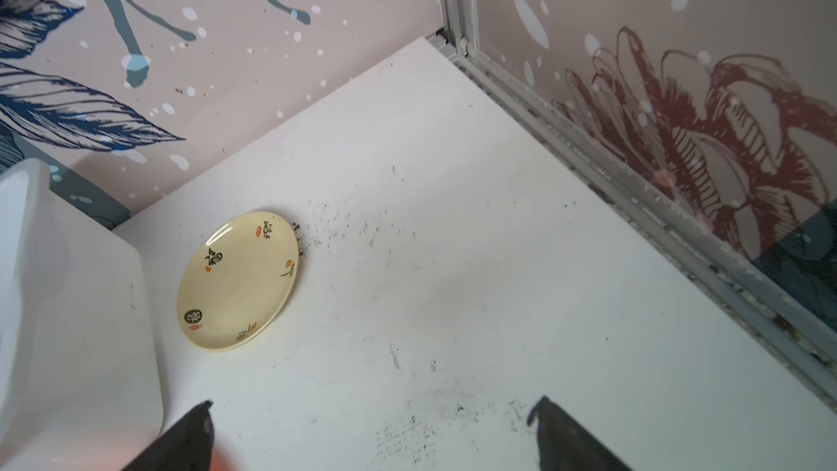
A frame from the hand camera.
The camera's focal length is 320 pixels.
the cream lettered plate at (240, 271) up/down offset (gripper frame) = Down: 11.6 centimetres.
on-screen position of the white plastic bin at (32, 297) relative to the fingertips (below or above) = Above.
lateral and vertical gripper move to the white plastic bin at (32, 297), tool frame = Left: 24.9 centimetres; down: 5.8 centimetres.
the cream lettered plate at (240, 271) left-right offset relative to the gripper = Left: 15.1 centimetres.
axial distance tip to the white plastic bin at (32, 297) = 13.3 centimetres.
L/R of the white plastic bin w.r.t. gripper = Left.
